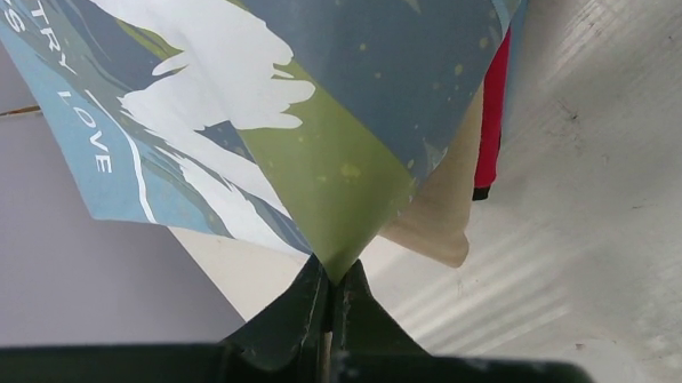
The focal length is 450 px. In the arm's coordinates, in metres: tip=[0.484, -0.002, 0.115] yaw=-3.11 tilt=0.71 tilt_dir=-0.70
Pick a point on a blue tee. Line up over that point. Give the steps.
Blue tee: at (274, 106)
Going straight down, the gripper lands at: (452, 178)
Error right in the picture ≈ -0.001 m
Error up in the picture ≈ 0.056 m
Picture right, in the arm's axes = (cos(yaw), sin(yaw)) = (cos(-3.11), sin(-3.11)) = (-1.000, -0.032)
Picture up, in the arm's axes = (-sin(yaw), cos(yaw)) = (0.032, -1.000)
Move = error right * picture right + error up * picture up = -0.001 * (-1.000, -0.032) + 0.056 * (0.032, -1.000) = (0.003, -0.056) m
New position = tip + move = (0.484, -0.002) + (0.003, -0.056) = (0.487, -0.058) m
Distance to move = sqrt(0.003^2 + (-0.056)^2) = 0.056 m
Lined up already (within 0.02 m)? 0.056 >= 0.02, so no
